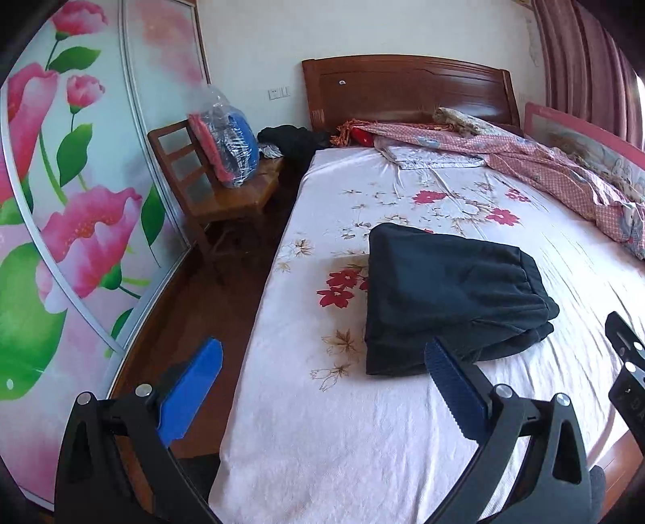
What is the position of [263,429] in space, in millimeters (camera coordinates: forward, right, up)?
(248, -71, -189)

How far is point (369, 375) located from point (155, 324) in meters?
1.12

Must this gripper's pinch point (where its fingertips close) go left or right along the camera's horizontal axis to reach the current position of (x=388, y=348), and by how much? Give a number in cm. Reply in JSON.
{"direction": "right", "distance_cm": 7.8}

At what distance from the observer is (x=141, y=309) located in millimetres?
938

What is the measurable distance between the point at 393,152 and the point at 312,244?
77.4cm

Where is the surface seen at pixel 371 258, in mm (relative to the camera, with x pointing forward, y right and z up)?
(385, 76, 20)

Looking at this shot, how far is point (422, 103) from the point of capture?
143.0 cm

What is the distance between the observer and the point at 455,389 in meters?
0.08

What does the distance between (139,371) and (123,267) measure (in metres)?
0.47

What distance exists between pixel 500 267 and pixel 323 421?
33.7cm

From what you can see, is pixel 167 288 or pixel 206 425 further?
pixel 167 288

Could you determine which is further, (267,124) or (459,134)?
(267,124)

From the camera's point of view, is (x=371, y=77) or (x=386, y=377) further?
(x=371, y=77)

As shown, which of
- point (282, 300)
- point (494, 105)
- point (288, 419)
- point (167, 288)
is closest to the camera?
point (288, 419)

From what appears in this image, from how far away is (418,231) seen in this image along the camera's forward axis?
1.312 ft

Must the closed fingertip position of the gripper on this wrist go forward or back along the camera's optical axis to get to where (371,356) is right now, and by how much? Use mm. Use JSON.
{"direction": "forward", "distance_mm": 155}

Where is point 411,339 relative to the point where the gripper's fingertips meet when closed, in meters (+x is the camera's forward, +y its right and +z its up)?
(0.140, 0.104, -0.046)

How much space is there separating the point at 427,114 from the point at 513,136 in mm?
727

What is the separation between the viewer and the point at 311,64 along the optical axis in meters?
1.33

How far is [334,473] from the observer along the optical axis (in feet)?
0.65

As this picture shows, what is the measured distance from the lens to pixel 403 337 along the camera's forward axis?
277 millimetres

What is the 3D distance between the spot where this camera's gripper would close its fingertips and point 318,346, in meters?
0.21

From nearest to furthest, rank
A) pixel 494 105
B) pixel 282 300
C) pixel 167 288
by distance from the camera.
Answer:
pixel 282 300, pixel 167 288, pixel 494 105

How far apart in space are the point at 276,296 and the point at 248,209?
60.7 centimetres

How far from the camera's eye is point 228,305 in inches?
43.94

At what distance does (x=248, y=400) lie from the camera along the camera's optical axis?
28.0 cm

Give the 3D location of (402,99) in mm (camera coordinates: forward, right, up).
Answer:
(1432, 588, 1254)
